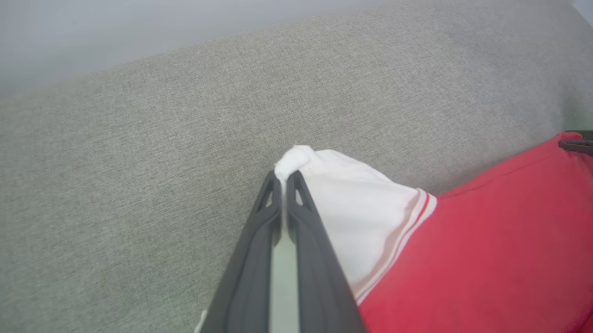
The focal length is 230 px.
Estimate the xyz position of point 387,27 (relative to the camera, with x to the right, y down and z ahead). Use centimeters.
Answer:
(11.1, -15.8, 26.9)

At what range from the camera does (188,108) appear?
19.7cm

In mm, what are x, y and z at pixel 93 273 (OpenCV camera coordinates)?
(-135, 78, 146)

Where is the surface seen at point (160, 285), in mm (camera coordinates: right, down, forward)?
(-90, 86, 149)

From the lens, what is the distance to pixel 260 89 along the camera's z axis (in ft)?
0.698

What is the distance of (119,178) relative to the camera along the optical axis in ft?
0.555

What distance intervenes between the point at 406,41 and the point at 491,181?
0.177 m

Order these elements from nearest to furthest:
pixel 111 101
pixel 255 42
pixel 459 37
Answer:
pixel 111 101 → pixel 255 42 → pixel 459 37

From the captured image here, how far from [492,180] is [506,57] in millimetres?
188

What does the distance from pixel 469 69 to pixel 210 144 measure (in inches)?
11.78

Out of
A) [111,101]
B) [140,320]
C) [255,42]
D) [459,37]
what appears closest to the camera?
[140,320]

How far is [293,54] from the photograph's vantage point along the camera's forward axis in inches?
9.22

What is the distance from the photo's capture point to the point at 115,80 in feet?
0.658

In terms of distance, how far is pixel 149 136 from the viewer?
184 millimetres

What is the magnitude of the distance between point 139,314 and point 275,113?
0.177 m

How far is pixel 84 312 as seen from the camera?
5.43 inches

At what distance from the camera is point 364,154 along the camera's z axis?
201mm

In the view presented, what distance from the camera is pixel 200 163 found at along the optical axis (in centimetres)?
18.0

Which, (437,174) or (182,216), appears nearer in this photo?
(182,216)

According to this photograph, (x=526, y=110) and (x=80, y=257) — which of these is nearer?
(x=80, y=257)

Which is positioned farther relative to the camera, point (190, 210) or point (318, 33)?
point (318, 33)

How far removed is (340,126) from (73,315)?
9.33 inches

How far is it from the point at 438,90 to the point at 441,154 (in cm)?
7.5
